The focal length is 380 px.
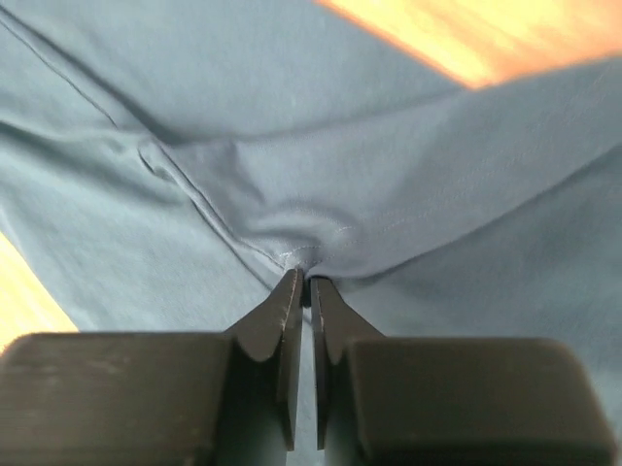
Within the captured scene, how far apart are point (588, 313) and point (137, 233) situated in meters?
0.21

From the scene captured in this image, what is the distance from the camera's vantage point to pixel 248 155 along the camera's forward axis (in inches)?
7.10

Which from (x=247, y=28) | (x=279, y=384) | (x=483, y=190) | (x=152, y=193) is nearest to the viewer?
(x=279, y=384)

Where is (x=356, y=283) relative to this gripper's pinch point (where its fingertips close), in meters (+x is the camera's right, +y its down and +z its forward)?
(0.022, 0.005, 0.021)

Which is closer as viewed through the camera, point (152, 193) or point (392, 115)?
point (392, 115)

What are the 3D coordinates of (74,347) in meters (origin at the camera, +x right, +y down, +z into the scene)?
(-0.022, 0.010, 0.034)

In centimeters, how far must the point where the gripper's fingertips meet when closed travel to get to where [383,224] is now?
4.2

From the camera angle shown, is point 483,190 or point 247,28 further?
point 247,28

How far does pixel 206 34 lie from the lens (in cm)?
18.1

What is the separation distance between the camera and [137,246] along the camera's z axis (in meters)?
0.21

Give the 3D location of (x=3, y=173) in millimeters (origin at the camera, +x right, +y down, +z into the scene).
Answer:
(-183, -35, 223)

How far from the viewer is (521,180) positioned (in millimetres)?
145

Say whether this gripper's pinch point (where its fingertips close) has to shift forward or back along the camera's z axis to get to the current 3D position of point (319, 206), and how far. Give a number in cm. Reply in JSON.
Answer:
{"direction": "forward", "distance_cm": 2.3}

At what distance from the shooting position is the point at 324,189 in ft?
0.56

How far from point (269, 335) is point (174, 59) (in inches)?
6.46

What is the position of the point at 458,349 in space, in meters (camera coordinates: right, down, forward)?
(0.013, 0.011, 0.034)

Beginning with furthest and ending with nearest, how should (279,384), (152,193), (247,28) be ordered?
(152,193) → (247,28) → (279,384)

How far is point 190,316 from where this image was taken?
0.20 meters

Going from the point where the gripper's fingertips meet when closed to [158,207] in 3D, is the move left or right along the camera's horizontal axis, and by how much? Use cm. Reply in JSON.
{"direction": "left", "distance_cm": 7.8}

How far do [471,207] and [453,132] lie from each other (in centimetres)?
3.1

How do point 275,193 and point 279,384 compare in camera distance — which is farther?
point 275,193

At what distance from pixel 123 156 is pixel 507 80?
0.603ft

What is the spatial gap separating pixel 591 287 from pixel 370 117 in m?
0.11

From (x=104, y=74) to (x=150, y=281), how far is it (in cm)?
11.4

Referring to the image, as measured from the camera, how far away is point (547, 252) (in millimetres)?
145

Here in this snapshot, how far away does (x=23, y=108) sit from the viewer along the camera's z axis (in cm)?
21.7

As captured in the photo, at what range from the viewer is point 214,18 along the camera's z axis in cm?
17.8
